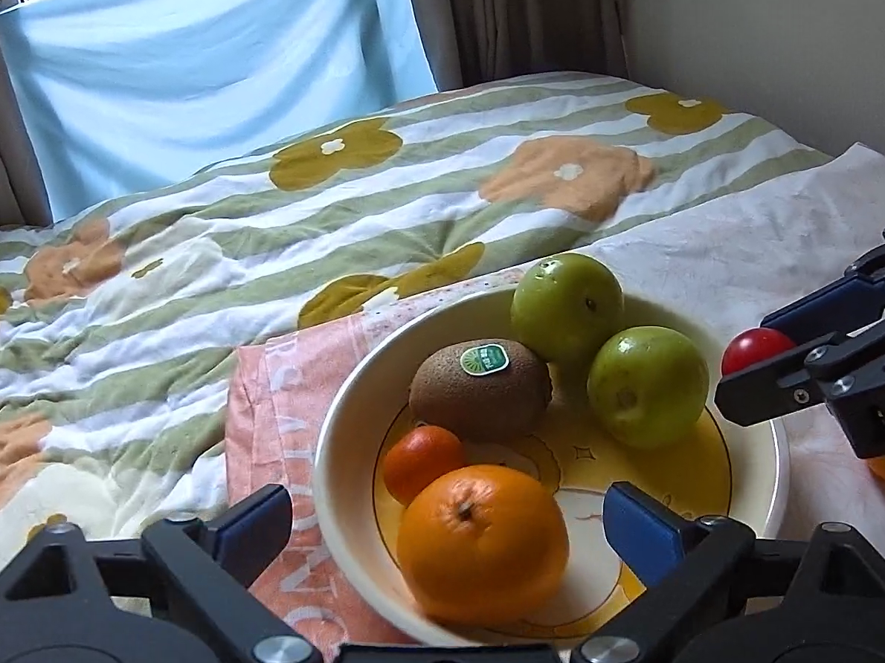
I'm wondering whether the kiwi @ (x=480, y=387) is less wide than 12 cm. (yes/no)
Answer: Yes
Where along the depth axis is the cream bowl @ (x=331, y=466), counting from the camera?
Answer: About 22.4 cm
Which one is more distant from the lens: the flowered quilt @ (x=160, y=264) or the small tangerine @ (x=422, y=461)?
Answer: The flowered quilt
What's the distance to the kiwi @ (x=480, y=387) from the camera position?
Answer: About 23.8 cm
